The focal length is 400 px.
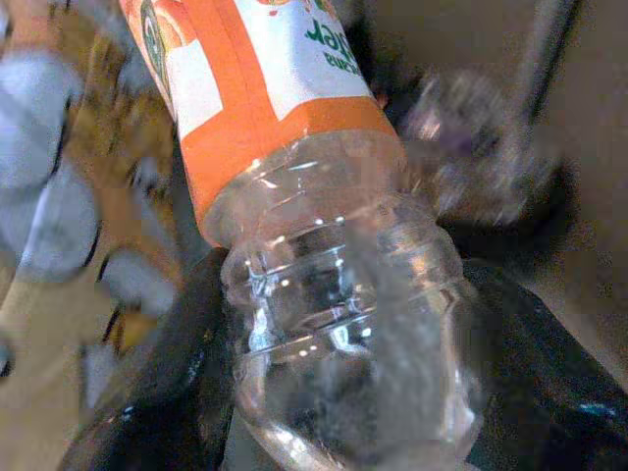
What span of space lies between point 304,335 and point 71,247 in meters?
0.34

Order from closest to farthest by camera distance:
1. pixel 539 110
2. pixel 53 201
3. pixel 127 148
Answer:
pixel 53 201 → pixel 127 148 → pixel 539 110

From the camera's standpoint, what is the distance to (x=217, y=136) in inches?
3.39

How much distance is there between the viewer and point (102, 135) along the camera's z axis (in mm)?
473

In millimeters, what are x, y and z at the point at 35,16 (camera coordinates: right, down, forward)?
(-333, -259, 473)

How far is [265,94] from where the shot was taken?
84 millimetres

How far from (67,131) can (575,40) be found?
0.65 metres

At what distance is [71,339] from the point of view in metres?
0.29

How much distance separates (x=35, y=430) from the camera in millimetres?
243

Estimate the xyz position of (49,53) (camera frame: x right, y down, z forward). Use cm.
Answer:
(-30.1, -20.4, 44.8)

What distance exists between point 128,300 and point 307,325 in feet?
1.17

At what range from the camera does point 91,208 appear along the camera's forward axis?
0.39 m

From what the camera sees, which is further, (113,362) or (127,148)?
(127,148)

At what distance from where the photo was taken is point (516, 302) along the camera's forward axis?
7.5 centimetres

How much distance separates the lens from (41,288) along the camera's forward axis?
29.1 centimetres

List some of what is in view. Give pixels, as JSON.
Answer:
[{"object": "clear plastic bottle", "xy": [314, 197]}]

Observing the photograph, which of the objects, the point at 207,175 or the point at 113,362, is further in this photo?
the point at 113,362
